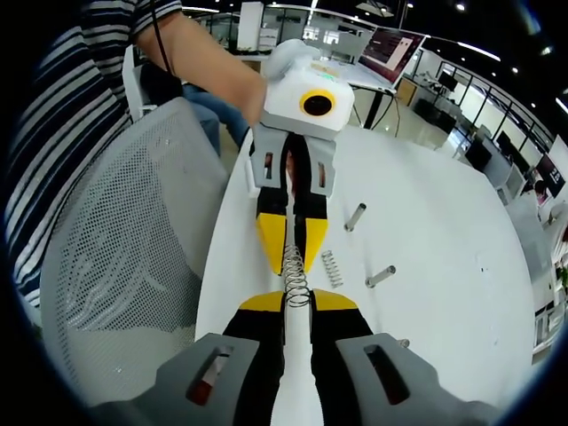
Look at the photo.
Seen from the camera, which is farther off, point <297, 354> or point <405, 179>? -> Point <405, 179>
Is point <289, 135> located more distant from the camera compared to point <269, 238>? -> Yes
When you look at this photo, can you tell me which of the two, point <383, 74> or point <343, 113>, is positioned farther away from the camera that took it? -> Point <383, 74>
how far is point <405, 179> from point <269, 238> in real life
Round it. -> 41 centimeters
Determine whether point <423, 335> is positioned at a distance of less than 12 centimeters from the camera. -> No
